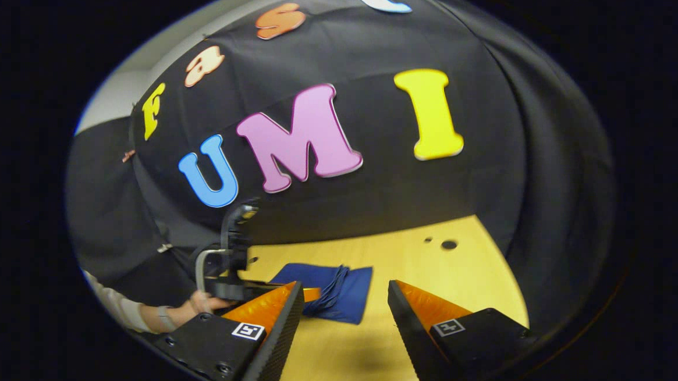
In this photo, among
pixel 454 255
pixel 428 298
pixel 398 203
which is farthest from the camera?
pixel 398 203

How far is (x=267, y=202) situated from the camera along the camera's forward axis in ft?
2.311

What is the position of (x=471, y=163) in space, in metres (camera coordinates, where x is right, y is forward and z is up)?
(0.446, 0.508, 0.113)

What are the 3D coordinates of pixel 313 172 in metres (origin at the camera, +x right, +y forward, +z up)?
(-0.086, 0.618, 0.069)

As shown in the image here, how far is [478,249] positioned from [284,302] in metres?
0.563

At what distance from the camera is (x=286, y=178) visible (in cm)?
63.5

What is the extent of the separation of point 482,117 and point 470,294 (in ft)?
1.906

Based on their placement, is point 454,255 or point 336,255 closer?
point 454,255

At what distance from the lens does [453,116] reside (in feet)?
1.487

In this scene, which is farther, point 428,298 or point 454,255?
point 454,255

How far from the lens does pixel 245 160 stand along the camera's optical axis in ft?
2.038

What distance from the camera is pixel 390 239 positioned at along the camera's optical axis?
646mm

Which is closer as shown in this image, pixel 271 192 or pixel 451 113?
pixel 451 113

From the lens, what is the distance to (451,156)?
1.685 ft

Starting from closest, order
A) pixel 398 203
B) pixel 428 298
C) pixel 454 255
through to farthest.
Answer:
pixel 428 298 < pixel 454 255 < pixel 398 203

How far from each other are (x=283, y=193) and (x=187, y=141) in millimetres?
555

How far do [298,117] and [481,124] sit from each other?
591mm

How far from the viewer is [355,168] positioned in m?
0.589

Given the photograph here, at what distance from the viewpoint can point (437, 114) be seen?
1.513 feet

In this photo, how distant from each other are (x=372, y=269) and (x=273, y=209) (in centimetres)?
46.5

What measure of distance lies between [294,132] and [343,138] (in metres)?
0.159

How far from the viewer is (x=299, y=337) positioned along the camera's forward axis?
324 millimetres

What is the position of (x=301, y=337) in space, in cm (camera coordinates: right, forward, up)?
(-9.5, 32.3, -41.7)
